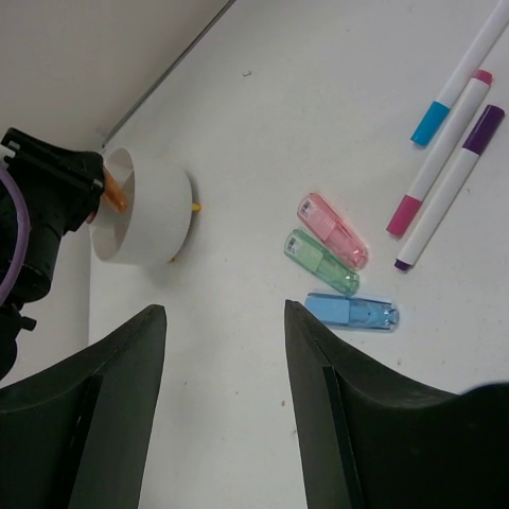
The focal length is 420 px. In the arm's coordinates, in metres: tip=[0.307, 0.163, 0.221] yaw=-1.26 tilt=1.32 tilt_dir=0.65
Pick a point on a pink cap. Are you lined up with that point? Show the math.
Pink cap: at (410, 206)
Where the gripper would land, going straight down: (478, 337)
Offset right in the image ≈ -0.026 m
Offset up in the image ≈ 0.096 m
Image right, in the arm's axes = (cos(yaw), sin(yaw)) = (cos(-1.26), sin(-1.26)) = (0.306, -0.952)
Image up, in the arm's axes = (-sin(yaw), cos(yaw)) = (0.952, 0.306)
Move = offset right × image right + offset up × image up = -0.026 × (0.306, -0.952) + 0.096 × (0.952, 0.306) = (0.083, 0.054) m
New position = tip + move = (0.307, 0.163) + (0.083, 0.054) = (0.390, 0.217) m
Length of the move = √(0.083² + 0.054²) = 0.099 m
Lined up (within 0.02 m)? 0.099 ≥ 0.02, so no
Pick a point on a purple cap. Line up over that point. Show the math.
Purple cap: at (490, 119)
Where the gripper would land, going straight down: (478, 337)
Offset right in the image ≈ 0.035 m
Offset up in the image ≈ 0.136 m
Image right, in the arm's axes = (cos(yaw), sin(yaw)) = (cos(-1.26), sin(-1.26)) = (0.306, -0.952)
Image up, in the arm's axes = (-sin(yaw), cos(yaw)) = (0.952, 0.306)
Move = offset right × image right + offset up × image up = 0.035 × (0.306, -0.952) + 0.136 × (0.952, 0.306) = (0.140, 0.008) m
New position = tip + move = (0.307, 0.163) + (0.140, 0.008) = (0.447, 0.171) m
Length of the move = √(0.140² + 0.008²) = 0.140 m
Already lined up (within 0.02 m)? 0.140 ≥ 0.02, so no
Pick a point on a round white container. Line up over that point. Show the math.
Round white container: at (146, 235)
Where the gripper would land, going straight down: (478, 337)
Offset right in the image ≈ -0.318 m
Offset up in the image ≈ 0.140 m
Image right, in the arm's axes = (cos(yaw), sin(yaw)) = (cos(-1.26), sin(-1.26)) = (0.306, -0.952)
Image up, in the arm's axes = (-sin(yaw), cos(yaw)) = (0.952, 0.306)
Move = offset right × image right + offset up × image up = -0.318 × (0.306, -0.952) + 0.140 × (0.952, 0.306) = (0.036, 0.346) m
New position = tip + move = (0.307, 0.163) + (0.036, 0.346) = (0.343, 0.509) m
Length of the move = √(0.036² + 0.346²) = 0.348 m
Already lined up (within 0.02 m)? 0.348 ≥ 0.02, so no
